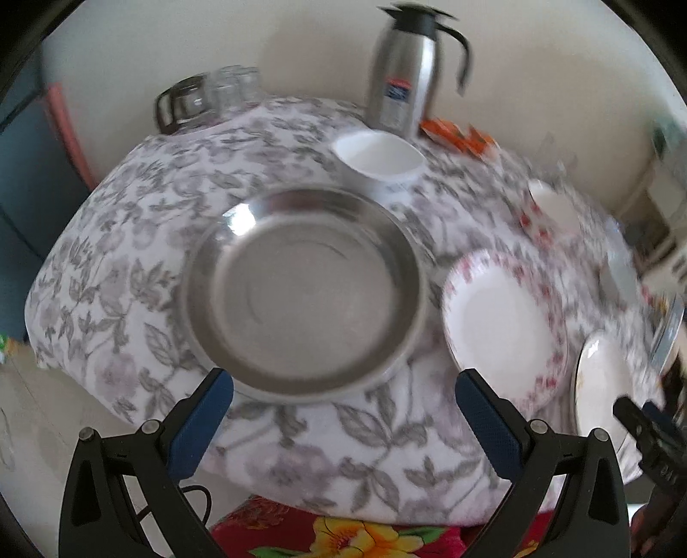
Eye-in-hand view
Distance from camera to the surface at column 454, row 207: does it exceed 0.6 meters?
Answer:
nope
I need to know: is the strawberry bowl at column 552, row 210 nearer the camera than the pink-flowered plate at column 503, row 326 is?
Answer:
nope
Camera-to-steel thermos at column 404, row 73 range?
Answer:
Around 0.311 meters.
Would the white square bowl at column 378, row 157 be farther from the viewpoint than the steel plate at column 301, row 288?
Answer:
yep
